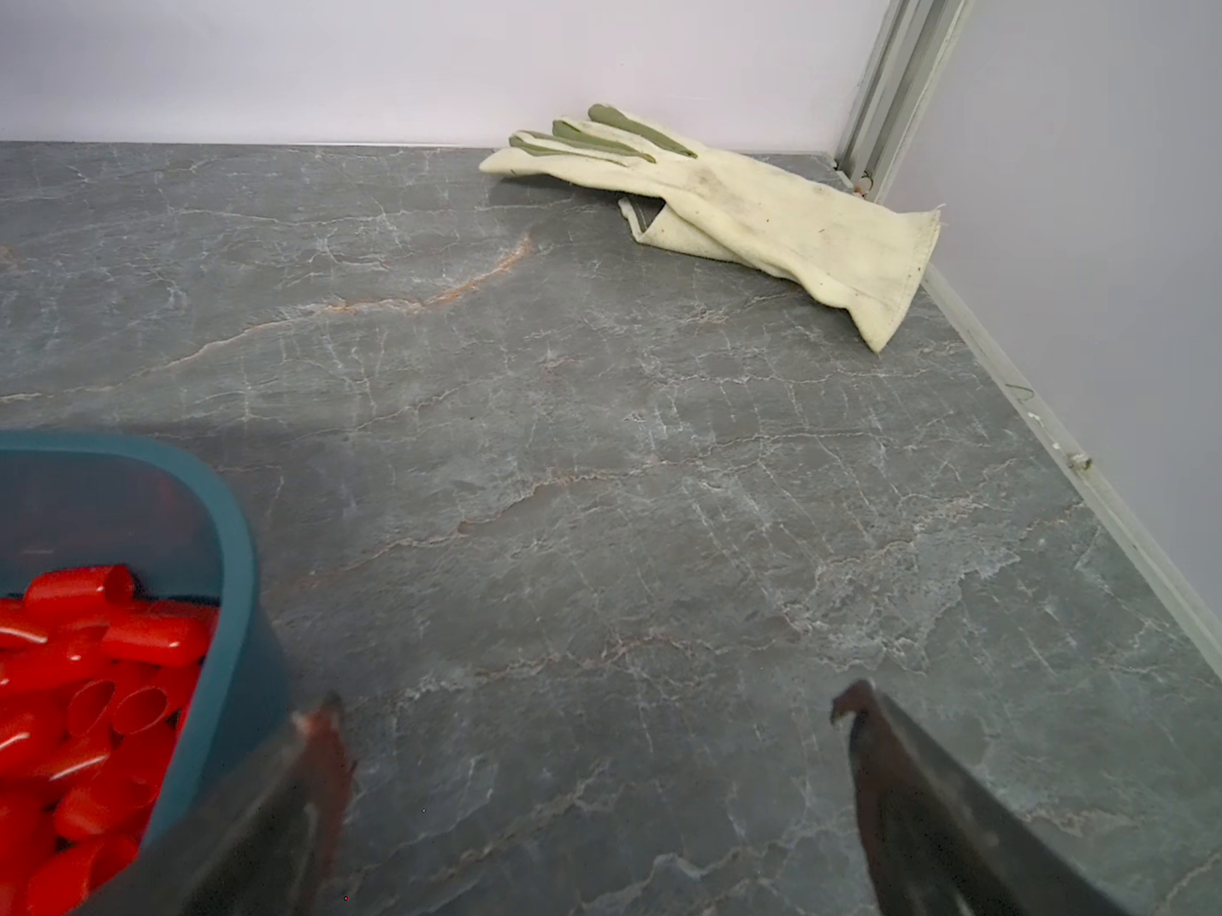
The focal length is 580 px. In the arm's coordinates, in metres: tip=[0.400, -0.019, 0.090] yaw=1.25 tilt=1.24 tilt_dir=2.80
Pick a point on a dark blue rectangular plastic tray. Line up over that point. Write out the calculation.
Dark blue rectangular plastic tray: pixel (239, 542)
Going straight down, the gripper lands at: (581, 830)
Offset right in the picture ~ -0.077 m
Offset up in the picture ~ 0.035 m
Picture right, in the arm's axes = (cos(yaw), sin(yaw)) = (cos(1.25), sin(1.25)) = (0.315, 0.949)
Picture up, in the arm's axes = (-sin(yaw), cos(yaw)) = (-0.949, 0.315)
Move = offset right * picture right + offset up * picture up = -0.077 * (0.315, 0.949) + 0.035 * (-0.949, 0.315) = (-0.057, -0.062) m
Target = tip + move = (0.400, -0.019) + (-0.057, -0.062) = (0.343, -0.081) m
Distance to move = sqrt((-0.057)**2 + (-0.062)**2) = 0.084 m
Lined up before the move (within 0.02 m)? 0.084 >= 0.02, so no
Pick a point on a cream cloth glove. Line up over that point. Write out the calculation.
Cream cloth glove: pixel (745, 213)
Going straight down, the gripper lands at: (581, 830)
Offset right in the picture ~ 0.081 m
Offset up in the picture ~ 0.249 m
Picture right, in the arm's axes = (cos(yaw), sin(yaw)) = (cos(1.25), sin(1.25)) = (0.315, 0.949)
Picture up, in the arm's axes = (-sin(yaw), cos(yaw)) = (-0.949, 0.315)
Move = offset right * picture right + offset up * picture up = 0.081 * (0.315, 0.949) + 0.249 * (-0.949, 0.315) = (-0.211, 0.155) m
Target = tip + move = (0.400, -0.019) + (-0.211, 0.155) = (0.189, 0.136) m
Distance to move = sqrt((-0.211)**2 + 0.155**2) = 0.262 m
Lined up before the move (within 0.02 m)? 0.262 >= 0.02, so no
